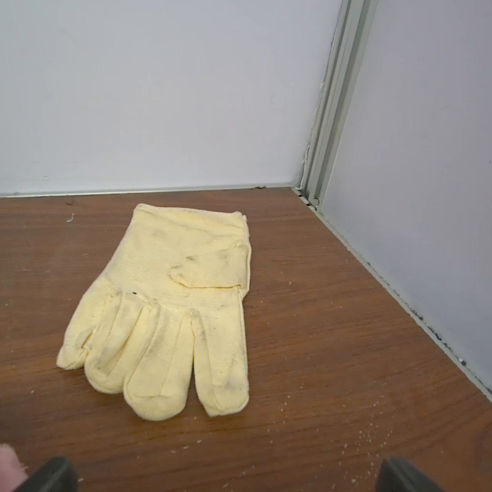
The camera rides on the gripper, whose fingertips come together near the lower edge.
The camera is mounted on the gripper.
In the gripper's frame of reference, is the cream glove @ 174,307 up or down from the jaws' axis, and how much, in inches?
Move the gripper 1.7 inches down.
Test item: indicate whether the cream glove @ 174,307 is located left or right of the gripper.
Looks like left.
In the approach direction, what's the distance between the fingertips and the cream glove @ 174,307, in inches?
The cream glove @ 174,307: 6.7 inches.
